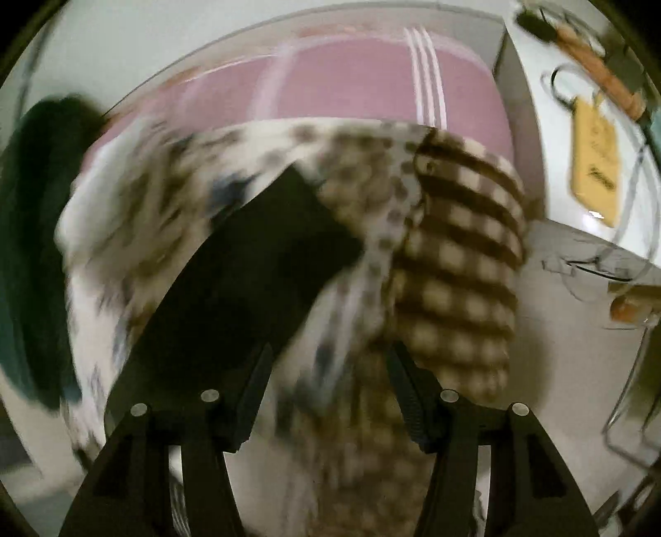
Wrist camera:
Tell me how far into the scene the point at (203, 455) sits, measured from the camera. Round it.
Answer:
5cm.
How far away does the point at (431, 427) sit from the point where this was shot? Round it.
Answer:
6cm.
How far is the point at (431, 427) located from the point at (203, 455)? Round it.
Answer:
6cm.
